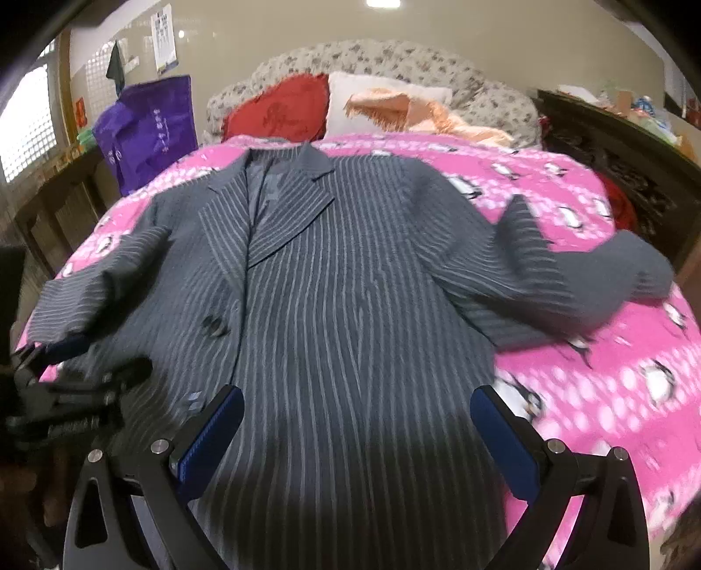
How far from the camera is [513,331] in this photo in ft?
0.62

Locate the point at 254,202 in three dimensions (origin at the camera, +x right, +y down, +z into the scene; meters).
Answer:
(-0.121, -0.134, 0.300)

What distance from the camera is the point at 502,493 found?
0.380 feet

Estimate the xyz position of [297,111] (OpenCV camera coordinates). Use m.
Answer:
(-0.178, -0.642, 0.686)

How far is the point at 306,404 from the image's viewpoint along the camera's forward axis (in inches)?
6.37

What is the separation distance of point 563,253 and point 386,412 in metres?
0.23

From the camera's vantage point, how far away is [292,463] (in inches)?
5.35

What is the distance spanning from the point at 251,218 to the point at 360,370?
0.744ft

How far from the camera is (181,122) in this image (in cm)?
50.5

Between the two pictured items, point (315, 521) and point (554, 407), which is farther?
point (554, 407)

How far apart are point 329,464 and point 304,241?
0.21 meters

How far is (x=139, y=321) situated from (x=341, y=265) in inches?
8.39

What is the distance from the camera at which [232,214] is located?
11.42 inches

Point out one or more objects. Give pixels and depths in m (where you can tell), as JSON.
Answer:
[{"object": "dark wooden cabinet", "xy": [614, 145]}, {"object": "red cushion", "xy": [281, 110], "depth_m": 0.679}, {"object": "orange fringed cloth", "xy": [421, 112], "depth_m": 0.556}, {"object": "purple bag", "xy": [145, 132]}]

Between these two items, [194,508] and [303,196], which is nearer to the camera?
[194,508]

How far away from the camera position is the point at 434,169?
27.8cm

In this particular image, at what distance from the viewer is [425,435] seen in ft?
0.48

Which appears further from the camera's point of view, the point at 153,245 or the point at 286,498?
the point at 153,245
